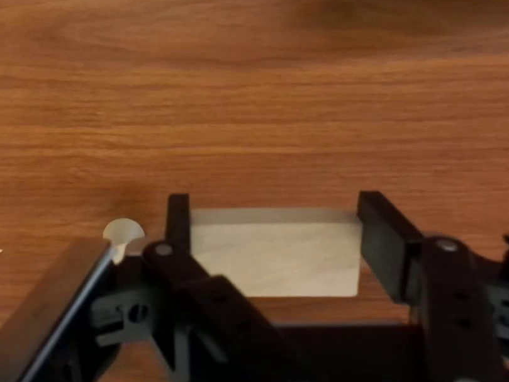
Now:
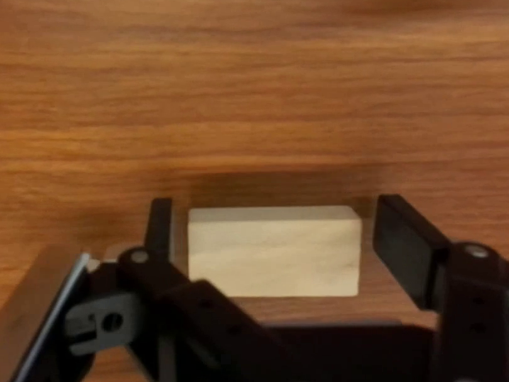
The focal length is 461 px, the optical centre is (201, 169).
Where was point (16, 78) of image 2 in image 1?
[74, 91]
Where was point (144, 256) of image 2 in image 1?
on the gripper
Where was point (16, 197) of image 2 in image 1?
[72, 174]
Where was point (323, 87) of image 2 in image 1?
[287, 101]
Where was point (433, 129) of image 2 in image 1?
[363, 130]
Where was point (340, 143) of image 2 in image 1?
[299, 139]
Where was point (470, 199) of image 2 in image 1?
[389, 180]
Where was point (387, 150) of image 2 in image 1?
[331, 145]
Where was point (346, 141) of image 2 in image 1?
[303, 138]
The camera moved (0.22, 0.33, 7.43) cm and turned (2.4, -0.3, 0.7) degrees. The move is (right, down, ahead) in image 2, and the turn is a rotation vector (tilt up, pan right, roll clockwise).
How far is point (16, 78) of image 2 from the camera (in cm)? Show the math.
In image 1: (74, 91)
Lens distortion: small
Corrected for the turn = (74, 91) rotated by (-2.4, 0.3, -0.7) degrees = (77, 112)
Shift in x = 77 - 16 = 61 px
Pixels from centre = 77 - 201 = -124 px
Depth = (focal length × move right - pixels from centre × move ahead) / shift = (461 × 0.22 - (-124) × 7.43) / 61 = (101.42 - (-921.32)) / 61 = 1022.74 / 61 = 16.8 cm
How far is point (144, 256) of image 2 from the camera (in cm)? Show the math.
In image 1: it moves with the camera, so can't triangulate
Depth by eye ≈ 11.7 cm
